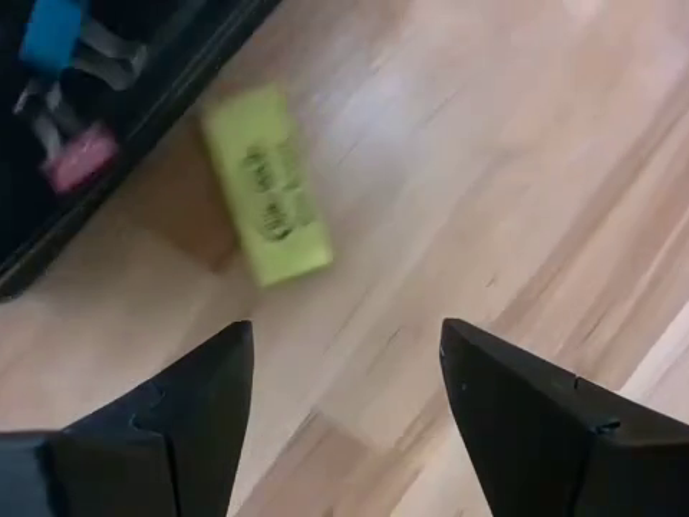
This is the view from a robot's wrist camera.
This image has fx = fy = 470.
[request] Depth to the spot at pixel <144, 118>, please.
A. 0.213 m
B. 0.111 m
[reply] B
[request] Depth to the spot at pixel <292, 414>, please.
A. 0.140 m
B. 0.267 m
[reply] A
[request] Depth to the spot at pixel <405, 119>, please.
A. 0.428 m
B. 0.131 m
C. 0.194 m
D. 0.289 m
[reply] B
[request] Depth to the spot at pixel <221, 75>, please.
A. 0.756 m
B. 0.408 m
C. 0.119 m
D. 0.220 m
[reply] C
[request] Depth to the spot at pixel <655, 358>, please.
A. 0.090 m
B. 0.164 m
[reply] B
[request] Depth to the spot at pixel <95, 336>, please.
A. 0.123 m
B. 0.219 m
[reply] A
